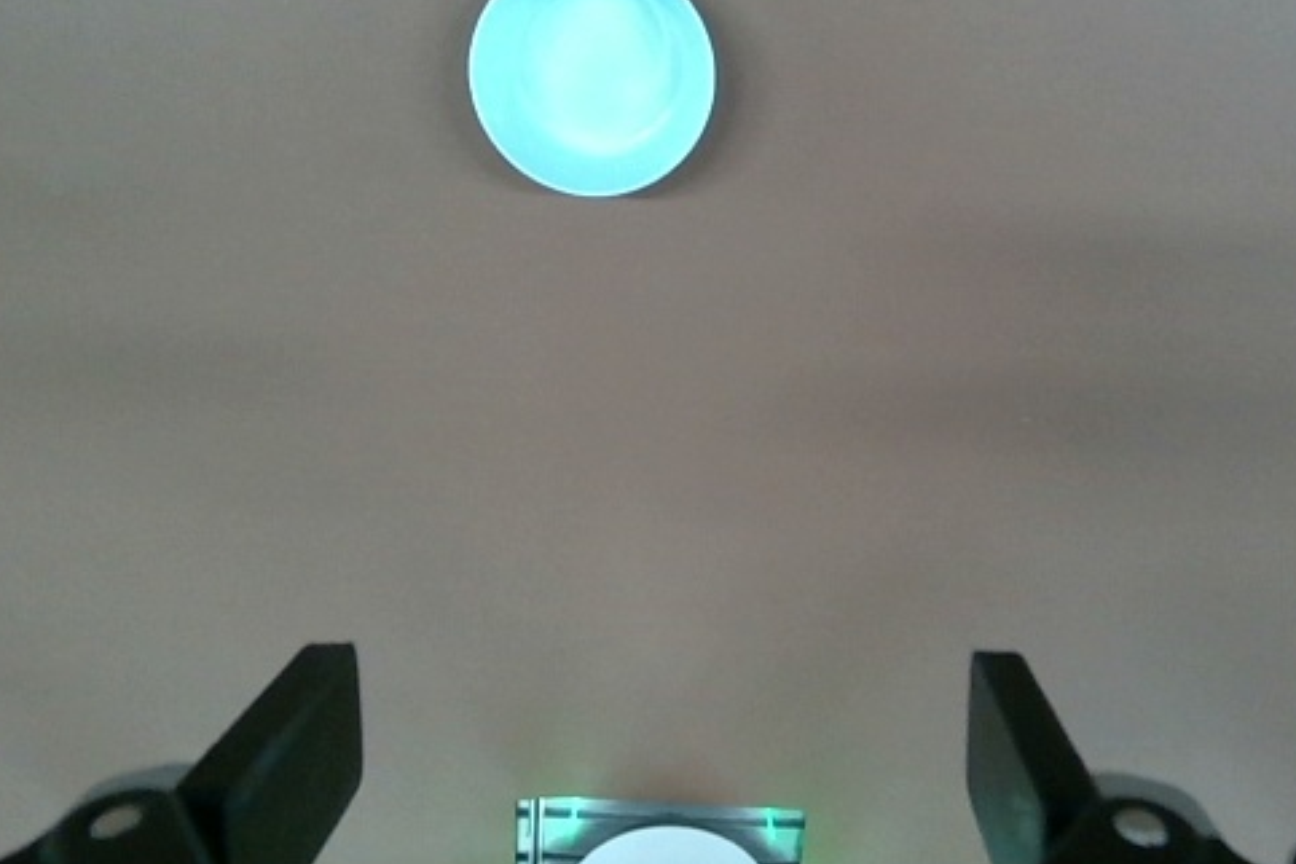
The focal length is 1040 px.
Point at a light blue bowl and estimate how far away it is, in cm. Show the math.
Position in the image: (588, 63)
Edge pixels: (470, 72), (712, 72)
Apparent span = 712 - 470 = 242 px
True span ≈ 12.0 cm
Distance from the camera = focal length · true span / apparent span = 1040 · 12.0 / 242 = 51.6 cm
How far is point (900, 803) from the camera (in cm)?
70.6
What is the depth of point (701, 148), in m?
0.566
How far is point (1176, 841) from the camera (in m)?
0.101
